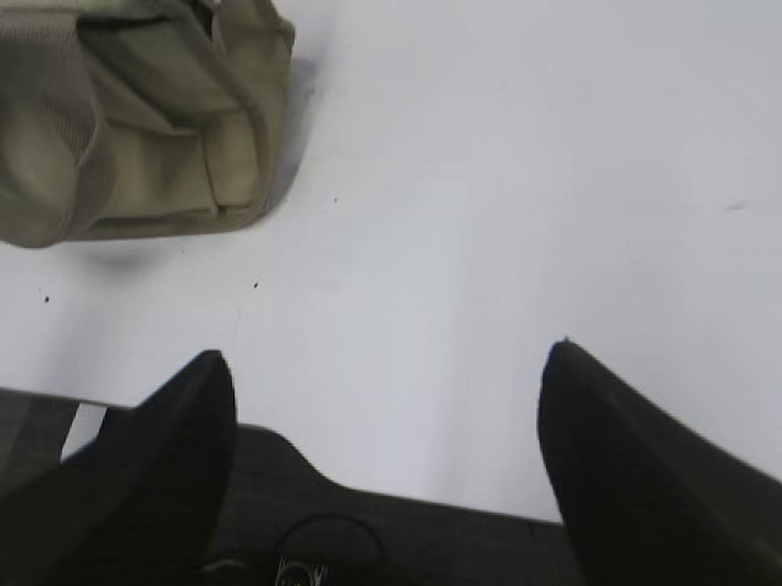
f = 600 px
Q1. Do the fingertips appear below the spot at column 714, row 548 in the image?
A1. no

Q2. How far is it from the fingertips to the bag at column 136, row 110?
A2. approximately 27.5 cm

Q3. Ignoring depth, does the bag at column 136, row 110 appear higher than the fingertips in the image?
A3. yes

